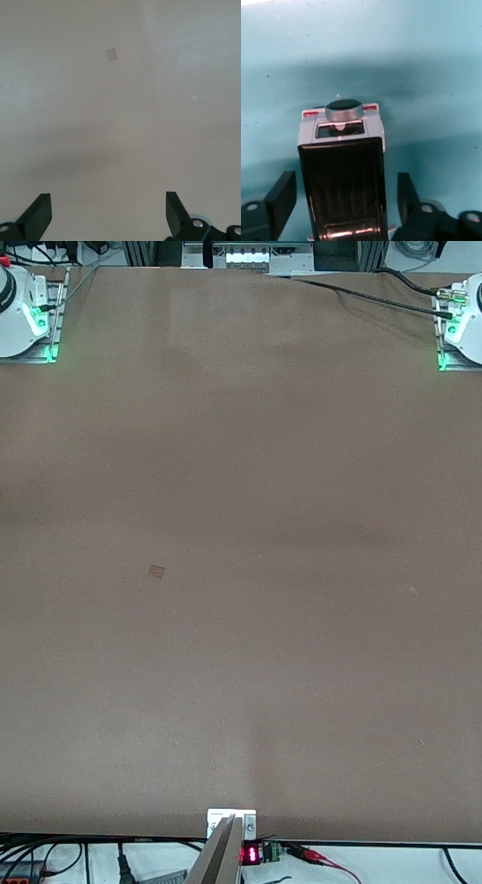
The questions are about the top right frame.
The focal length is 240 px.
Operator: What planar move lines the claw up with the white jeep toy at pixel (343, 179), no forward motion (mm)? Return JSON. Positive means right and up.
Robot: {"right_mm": -1, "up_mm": 19}
